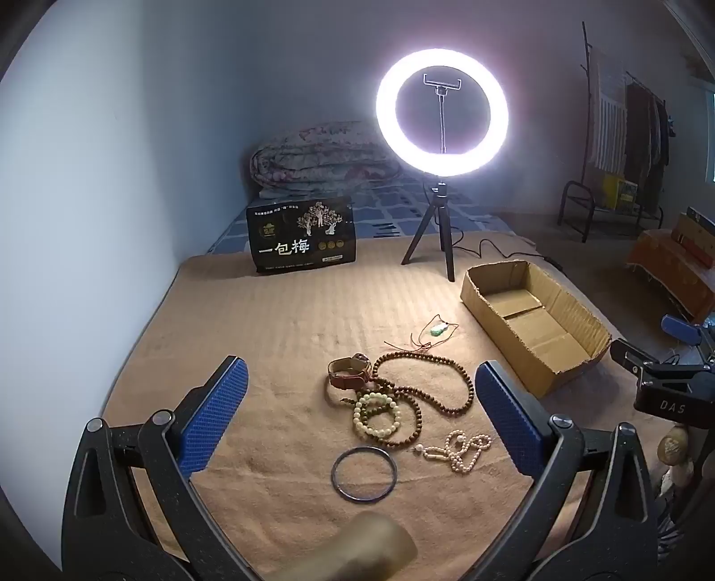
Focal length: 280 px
Q: Which item needs only a narrow doorway for the arm to carry it through, the brown leather watch or the black printed box seen at (291, 233)?
A) the black printed box
B) the brown leather watch
A: B)
Q: If you had to point to where the cardboard box seen at (547, 335) is, would you point right or left of centre?
A) right
B) left
A: A)
Q: In a smallest-to-largest lineup, would putting the brown leather watch before the black printed box seen at (291, 233) be a mistake?
A) no
B) yes
A: A)
